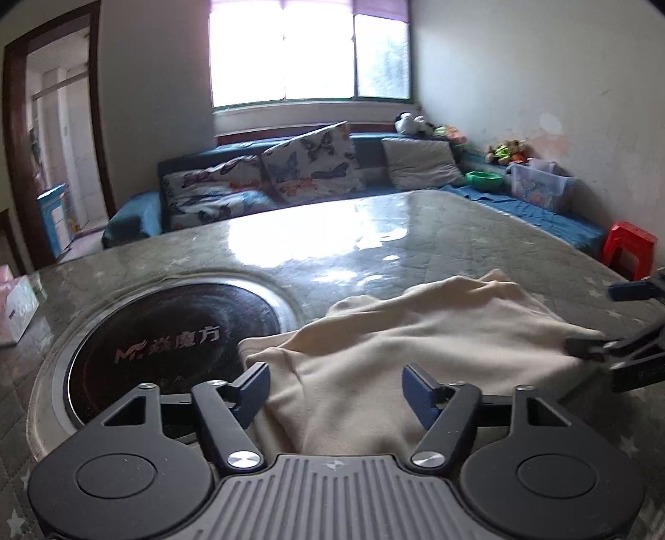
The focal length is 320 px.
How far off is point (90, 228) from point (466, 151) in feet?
13.600

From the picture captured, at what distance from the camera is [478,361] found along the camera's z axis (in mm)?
188

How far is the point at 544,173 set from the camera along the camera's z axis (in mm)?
1589

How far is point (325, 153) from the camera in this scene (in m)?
1.947

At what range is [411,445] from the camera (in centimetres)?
14.7

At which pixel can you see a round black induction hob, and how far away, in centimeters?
(165,342), 26.7 centimeters

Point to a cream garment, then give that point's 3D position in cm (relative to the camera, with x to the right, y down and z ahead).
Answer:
[420, 346], at (6.1, 5.3, 21.0)

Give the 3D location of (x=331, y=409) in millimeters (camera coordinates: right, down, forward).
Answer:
(-1, 80, 169)

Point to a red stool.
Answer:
(628, 249)

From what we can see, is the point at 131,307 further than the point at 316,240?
No

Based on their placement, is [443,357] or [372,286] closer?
[443,357]

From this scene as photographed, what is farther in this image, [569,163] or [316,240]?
[569,163]

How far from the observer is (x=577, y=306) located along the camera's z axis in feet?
0.920

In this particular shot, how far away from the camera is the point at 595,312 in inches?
10.54

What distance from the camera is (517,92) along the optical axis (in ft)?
5.922

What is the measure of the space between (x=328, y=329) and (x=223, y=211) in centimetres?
151.4

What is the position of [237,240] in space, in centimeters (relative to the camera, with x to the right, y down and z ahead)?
(-14.9, -4.7, 47.8)

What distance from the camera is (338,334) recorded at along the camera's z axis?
0.771 feet

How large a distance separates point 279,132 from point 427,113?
155.9 cm

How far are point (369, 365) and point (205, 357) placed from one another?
5.72 inches
